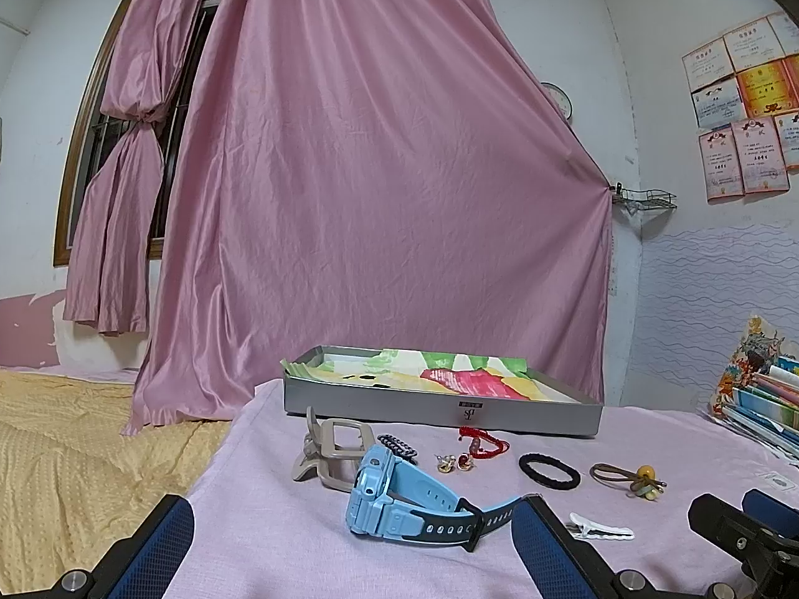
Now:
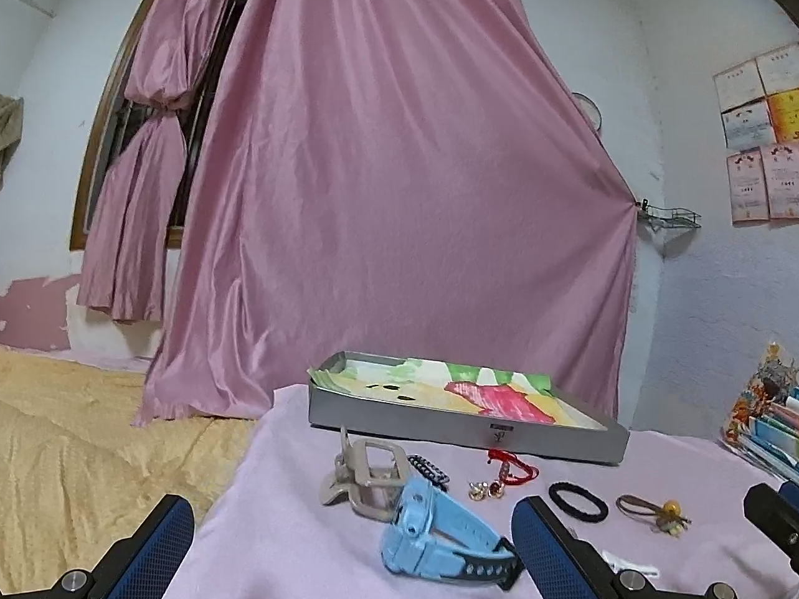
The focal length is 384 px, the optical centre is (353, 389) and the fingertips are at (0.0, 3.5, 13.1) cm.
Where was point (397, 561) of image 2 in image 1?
[358, 523]
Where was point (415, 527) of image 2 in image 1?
[372, 488]
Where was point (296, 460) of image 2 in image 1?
[271, 445]
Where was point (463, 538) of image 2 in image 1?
[425, 502]
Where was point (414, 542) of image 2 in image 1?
[372, 503]
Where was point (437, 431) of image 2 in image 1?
[409, 412]
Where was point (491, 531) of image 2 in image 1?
[453, 495]
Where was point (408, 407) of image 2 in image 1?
[378, 390]
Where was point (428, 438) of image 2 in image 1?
[400, 420]
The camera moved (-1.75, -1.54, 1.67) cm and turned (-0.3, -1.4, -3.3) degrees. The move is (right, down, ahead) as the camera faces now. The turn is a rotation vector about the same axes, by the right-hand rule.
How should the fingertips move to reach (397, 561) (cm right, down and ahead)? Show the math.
In image 1: (358, 523)
Lens distortion: too large to triangulate
Depth ≈ 17.7 cm
Right of the camera ≈ 2.2 cm
Down from the camera ≈ 8.5 cm
Offset = (right, down, depth) − fingertips = (2.2, 8.5, 17.7) − (0.0, 3.5, 13.1) = (2.2, 5.0, 4.6) cm
Would the fingertips close on that exact spot? no
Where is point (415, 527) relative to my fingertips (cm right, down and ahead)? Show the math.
In image 1: (372, 488)
Lens distortion: too large to triangulate
Depth ≈ 17.3 cm
Right of the camera ≈ 2.9 cm
Down from the camera ≈ 6.5 cm
Offset = (right, down, depth) − fingertips = (2.9, 6.5, 17.3) − (0.0, 3.5, 13.1) = (2.9, 3.0, 4.2) cm
Would the fingertips close on that exact spot? no
